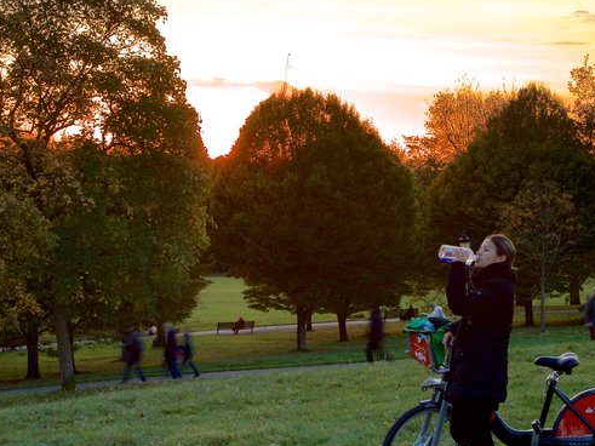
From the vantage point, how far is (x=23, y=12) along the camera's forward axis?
30.2m

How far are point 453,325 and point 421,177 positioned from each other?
64.8m

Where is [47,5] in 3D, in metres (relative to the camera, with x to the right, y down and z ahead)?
(-8.89, -7.75, 31.27)

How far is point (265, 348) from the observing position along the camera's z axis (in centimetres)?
5140

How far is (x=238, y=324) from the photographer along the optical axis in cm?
6679

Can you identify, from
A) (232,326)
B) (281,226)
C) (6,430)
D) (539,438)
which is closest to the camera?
(539,438)

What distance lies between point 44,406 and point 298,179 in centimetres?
3217

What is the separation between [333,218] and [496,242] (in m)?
40.9

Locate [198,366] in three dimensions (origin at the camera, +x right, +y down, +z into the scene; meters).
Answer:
(-4.29, 6.20, 38.22)

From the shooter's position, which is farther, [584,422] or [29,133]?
[29,133]

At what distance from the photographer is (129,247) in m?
32.0

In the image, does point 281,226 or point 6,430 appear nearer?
point 6,430

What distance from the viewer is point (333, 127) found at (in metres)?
50.9

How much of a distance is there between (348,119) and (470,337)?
44.4m

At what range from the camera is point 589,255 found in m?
51.8

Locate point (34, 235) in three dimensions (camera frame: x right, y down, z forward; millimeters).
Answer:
(-7016, 336, 23547)

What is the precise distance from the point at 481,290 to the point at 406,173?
146ft

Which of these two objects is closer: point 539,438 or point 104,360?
point 539,438

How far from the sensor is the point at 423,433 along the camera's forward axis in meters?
8.47

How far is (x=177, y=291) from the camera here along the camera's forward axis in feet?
115

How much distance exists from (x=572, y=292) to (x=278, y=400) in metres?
52.6

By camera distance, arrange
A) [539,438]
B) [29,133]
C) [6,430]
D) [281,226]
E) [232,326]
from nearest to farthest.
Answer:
1. [539,438]
2. [6,430]
3. [29,133]
4. [281,226]
5. [232,326]

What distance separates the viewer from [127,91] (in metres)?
32.0
